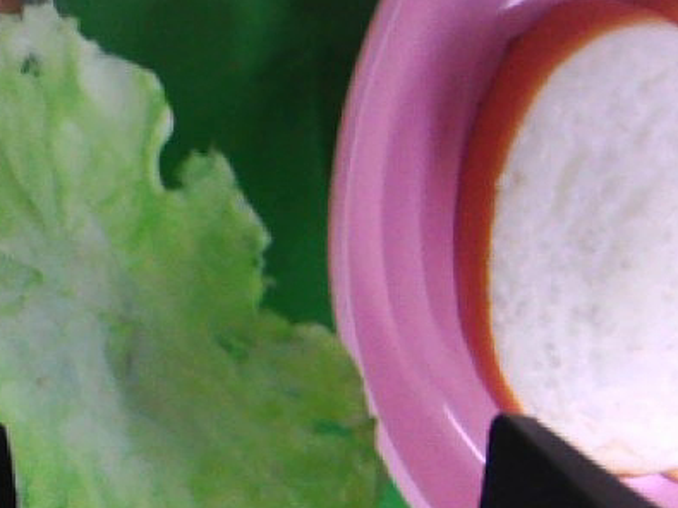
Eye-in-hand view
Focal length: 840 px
left-right and up-down from the gripper axis to the bread located at (629, 225) = 7.1 centimeters to the right and 2.3 centimeters up
the lettuce located at (79, 294) lateral position vs fingertips = 2.5 centimeters to the left
forward end effector travel left to the bread located at (629, 225) = 4.5 centimeters
estimated depth of the lettuce located at (79, 294) = 13.0 centimeters
tool-frame up/down offset to the lettuce located at (79, 294) = 2.1 centimeters up
